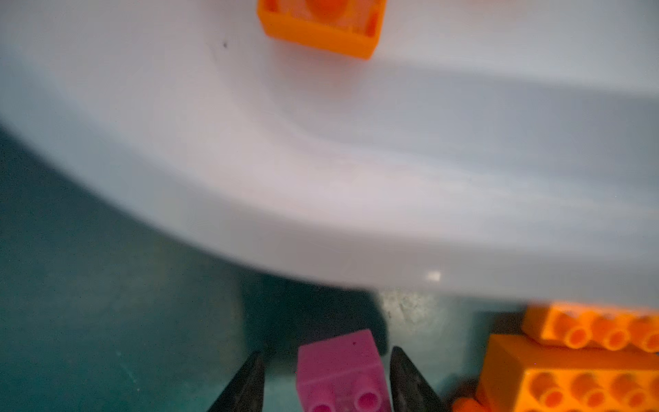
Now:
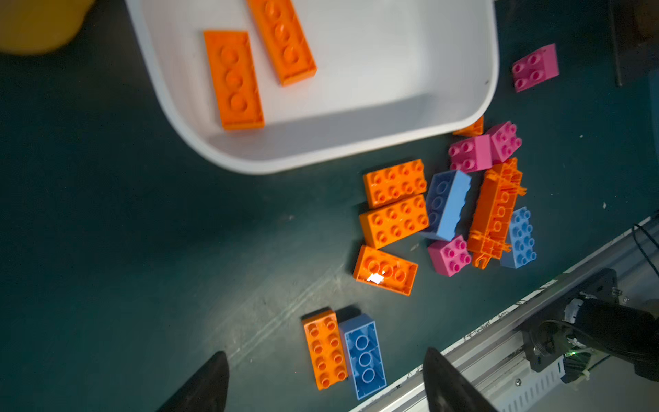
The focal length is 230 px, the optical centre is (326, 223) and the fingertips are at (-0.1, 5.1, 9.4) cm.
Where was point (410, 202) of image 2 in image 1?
[644, 381]
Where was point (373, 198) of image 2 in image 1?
[551, 328]
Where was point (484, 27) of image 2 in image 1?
out of view
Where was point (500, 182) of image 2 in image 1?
out of view
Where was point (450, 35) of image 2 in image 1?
out of view
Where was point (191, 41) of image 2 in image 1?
out of view
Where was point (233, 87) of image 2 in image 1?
out of view
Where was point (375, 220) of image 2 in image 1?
[542, 390]
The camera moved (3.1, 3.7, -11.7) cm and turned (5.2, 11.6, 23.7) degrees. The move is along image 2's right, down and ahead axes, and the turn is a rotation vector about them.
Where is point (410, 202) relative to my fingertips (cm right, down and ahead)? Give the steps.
In image 1: (644, 381)
Lens distortion: small
Without the rotation = (644, 381) rotated by (-5.2, -11.6, -23.7) degrees = (575, 263)
Disparity in x = 575 - 410 = 165 px
Pixels from centre = 575 - 326 = 249 px
Depth = (focal length * move right - pixels from centre * move ahead) / disparity = (230 * 3.1 - 249 * (-11.7)) / 165 = (713 - (-2913.3)) / 165 = 3626.3 / 165 = 22.0 cm
Right of the camera = (x - centre x) * depth / focal length = (410 - 326) * 22.0 / 230 = 8.0 cm
Down from the camera = (y - centre y) * depth / focal length = (202 - 223) * 22.0 / 230 = -2.0 cm
From the fingertips = (right, down, depth) - fingertips = (8.0, -2.0, 22.0) - (-0.1, 5.1, 9.4) = (8.1, -7.1, 12.6) cm
Would closing now pinch that exact spot? no
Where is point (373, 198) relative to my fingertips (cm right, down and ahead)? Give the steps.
In image 1: (551, 328)
Lens distortion: small
Without the rotation = (551, 328) rotated by (-5.2, -11.6, -23.7) degrees = (501, 255)
Disparity in x = 501 - 373 = 128 px
Pixels from centre = 501 - 326 = 175 px
Depth = (focal length * move right - pixels from centre * move ahead) / disparity = (230 * 3.1 - 175 * (-11.7)) / 128 = (713 - (-2047.5)) / 128 = 2760.5 / 128 = 21.6 cm
Right of the camera ~ 4.5 cm
Down from the camera ~ -2.2 cm
From the fingertips = (right, down, depth) - fingertips = (4.5, -2.2, 21.6) - (-0.1, 5.1, 9.4) = (4.6, -7.3, 12.2) cm
Would closing now pinch that exact spot? no
